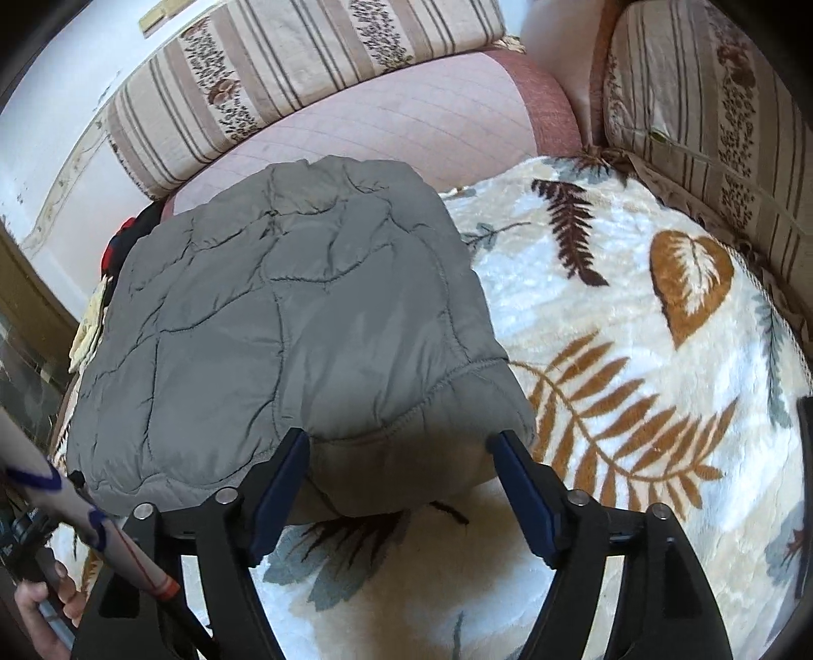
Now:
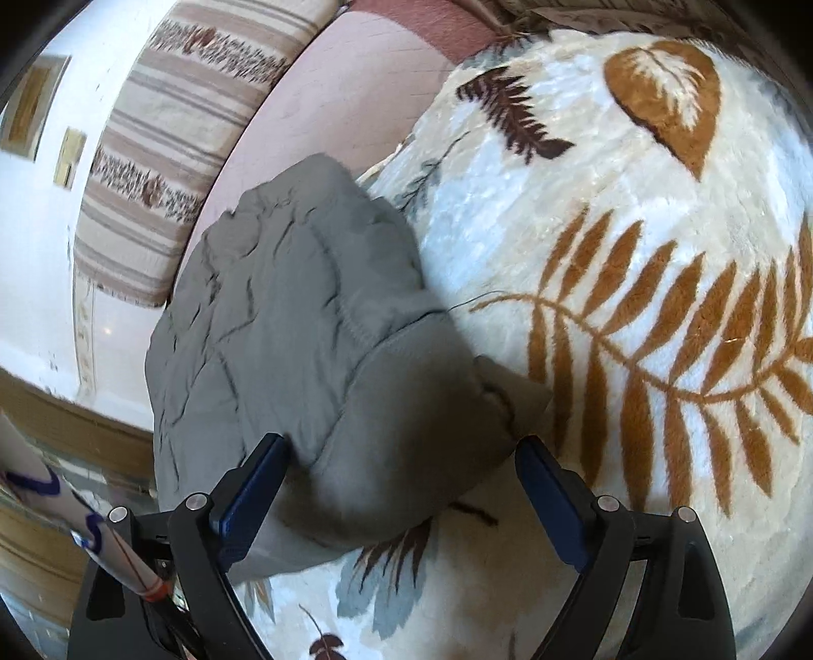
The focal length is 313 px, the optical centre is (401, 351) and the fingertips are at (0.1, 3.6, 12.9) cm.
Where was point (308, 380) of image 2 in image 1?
[402, 365]
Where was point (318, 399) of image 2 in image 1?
[409, 384]
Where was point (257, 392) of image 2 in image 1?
[322, 349]
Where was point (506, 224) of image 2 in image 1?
[538, 314]
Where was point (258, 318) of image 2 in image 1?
[339, 283]
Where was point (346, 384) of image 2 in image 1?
[436, 382]
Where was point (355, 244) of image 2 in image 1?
[461, 277]
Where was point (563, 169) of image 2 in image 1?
[593, 298]
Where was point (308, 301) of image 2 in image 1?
[416, 301]
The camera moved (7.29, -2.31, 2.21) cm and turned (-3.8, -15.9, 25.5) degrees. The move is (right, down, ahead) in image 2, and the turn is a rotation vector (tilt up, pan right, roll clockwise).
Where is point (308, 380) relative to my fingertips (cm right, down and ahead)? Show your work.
In image 1: (402, 365)
Lens distortion: small
Without the rotation = (402, 365) rotated by (3.8, 15.9, -25.5) degrees = (490, 323)
Disparity in x = 490 - 308 = 182 px
Pixels from centre = 490 - 401 = 89 px
Depth = (focal length × move right - pixels from centre × move ahead) / disparity = (313 × 7.29 - 89 × 2.21) / 182 = (2281.77 - 196.69) / 182 = 2085.08 / 182 = 11.5 cm
Right of the camera = (x - centre x) × depth / focal length = (308 - 401) × 11.5 / 313 = -3.4 cm
Down from the camera = (y - centre y) × depth / focal length = (380 - 351) × 11.5 / 313 = 1.1 cm
From the fingertips = (right, down, depth) - fingertips = (-3.4, 1.1, 11.5) - (0.1, 3.6, 12.9) = (-3.5, -2.5, -1.4) cm
Between the fingers? no
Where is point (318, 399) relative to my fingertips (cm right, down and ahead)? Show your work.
In image 1: (409, 384)
Lens distortion: small
Without the rotation = (409, 384) rotated by (3.8, 15.9, -25.5) degrees = (505, 338)
Disparity in x = 505 - 318 = 187 px
Pixels from centre = 505 - 401 = 104 px
Depth = (focal length × move right - pixels from centre × move ahead) / disparity = (313 × 7.29 - 104 × 2.21) / 187 = (2281.77 - 229.84) / 187 = 2051.93 / 187 = 11.0 cm
Right of the camera = (x - centre x) × depth / focal length = (318 - 401) × 11.0 / 313 = -2.9 cm
Down from the camera = (y - centre y) × depth / focal length = (399 - 351) × 11.0 / 313 = 1.7 cm
From the fingertips = (right, down, depth) - fingertips = (-2.9, 1.7, 11.0) - (0.1, 3.6, 12.9) = (-3.0, -1.9, -1.9) cm
Between the fingers? no
